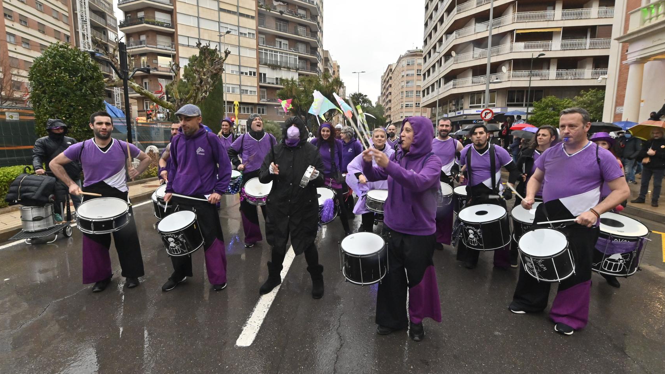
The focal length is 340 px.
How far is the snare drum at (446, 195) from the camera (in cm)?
491.8
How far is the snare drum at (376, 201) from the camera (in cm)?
455.9
